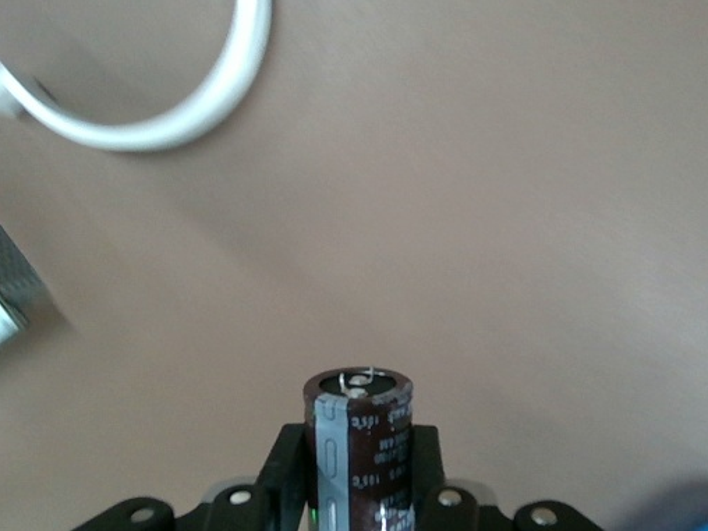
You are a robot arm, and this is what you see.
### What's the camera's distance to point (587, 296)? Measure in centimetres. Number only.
30.0

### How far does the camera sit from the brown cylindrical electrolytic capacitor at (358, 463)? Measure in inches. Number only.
5.4

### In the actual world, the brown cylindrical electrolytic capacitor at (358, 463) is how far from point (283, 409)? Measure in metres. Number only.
0.217

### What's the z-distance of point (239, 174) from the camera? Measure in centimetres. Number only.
31.9

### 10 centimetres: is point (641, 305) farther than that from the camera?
Yep

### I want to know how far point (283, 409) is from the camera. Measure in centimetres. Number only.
34.5

